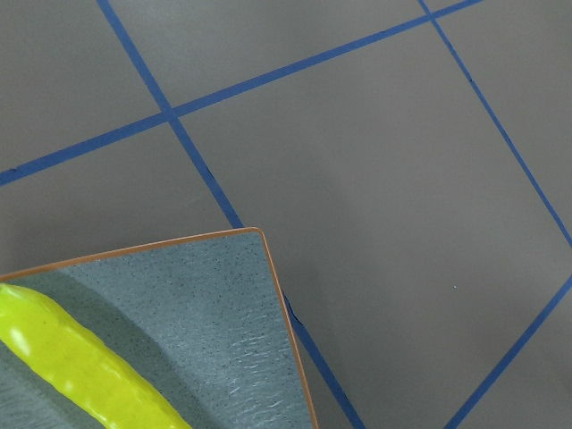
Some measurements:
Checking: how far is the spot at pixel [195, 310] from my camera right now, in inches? 12.1 inches
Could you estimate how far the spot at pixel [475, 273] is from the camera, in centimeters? 48.1 centimeters
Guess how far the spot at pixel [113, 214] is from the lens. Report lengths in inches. 13.5 inches
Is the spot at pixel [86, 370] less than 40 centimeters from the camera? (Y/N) Y
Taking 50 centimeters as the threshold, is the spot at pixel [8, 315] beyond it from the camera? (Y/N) N
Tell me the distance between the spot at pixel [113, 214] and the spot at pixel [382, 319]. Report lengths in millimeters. 273 millimeters
